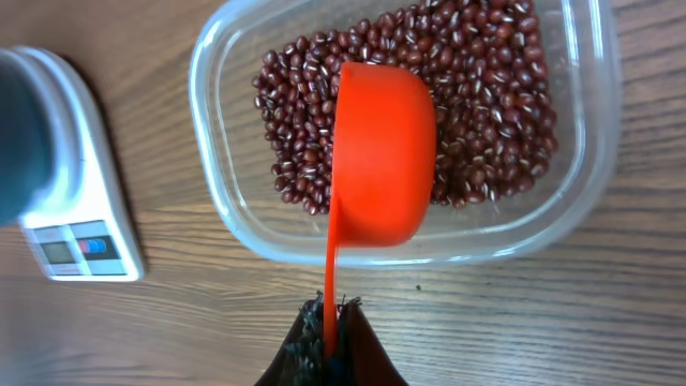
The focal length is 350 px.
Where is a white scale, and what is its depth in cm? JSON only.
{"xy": [75, 221], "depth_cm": 32.1}
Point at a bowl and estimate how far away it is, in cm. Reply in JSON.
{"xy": [491, 231], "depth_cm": 18.5}
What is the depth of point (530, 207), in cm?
17.5
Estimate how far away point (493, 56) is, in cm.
14.1
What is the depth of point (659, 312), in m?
0.160
